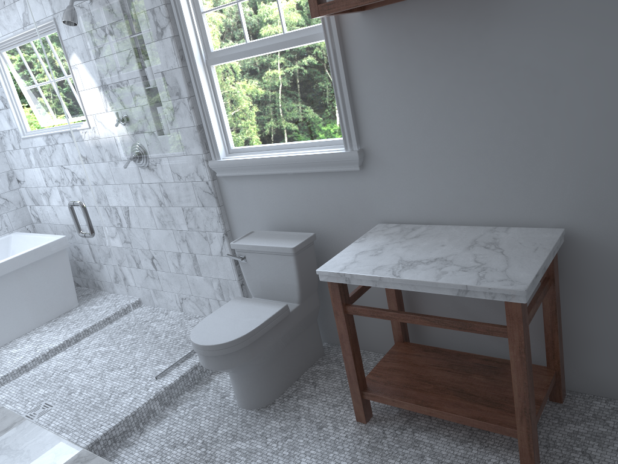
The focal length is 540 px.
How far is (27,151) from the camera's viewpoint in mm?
5887

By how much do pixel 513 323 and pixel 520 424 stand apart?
1.35 ft

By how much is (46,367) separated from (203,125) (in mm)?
2816

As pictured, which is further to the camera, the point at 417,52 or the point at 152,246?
the point at 152,246

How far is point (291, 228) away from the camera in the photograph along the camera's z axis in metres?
2.95

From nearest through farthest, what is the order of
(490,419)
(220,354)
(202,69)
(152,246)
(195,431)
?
(490,419)
(220,354)
(195,431)
(202,69)
(152,246)

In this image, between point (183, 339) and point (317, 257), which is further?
point (183, 339)

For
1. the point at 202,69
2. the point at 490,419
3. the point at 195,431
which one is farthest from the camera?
the point at 202,69

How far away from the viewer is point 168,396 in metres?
2.83

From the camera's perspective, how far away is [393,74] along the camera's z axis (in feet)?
7.43

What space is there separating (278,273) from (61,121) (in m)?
4.42

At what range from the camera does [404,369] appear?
2439 millimetres

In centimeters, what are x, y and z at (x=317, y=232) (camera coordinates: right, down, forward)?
(5, 0, 285)

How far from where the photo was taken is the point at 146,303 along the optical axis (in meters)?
5.58

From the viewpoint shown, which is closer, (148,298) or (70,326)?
(70,326)

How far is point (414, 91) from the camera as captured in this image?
224 cm

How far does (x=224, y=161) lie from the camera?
2991 mm

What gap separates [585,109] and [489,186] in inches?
18.1

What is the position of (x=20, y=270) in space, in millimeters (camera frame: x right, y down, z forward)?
(-2698, 359, 5011)

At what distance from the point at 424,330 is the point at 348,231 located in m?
0.62

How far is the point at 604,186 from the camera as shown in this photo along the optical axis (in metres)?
1.95

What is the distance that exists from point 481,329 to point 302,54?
43.6ft

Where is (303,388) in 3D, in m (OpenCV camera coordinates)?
(-0.03, 0.80, 2.74)
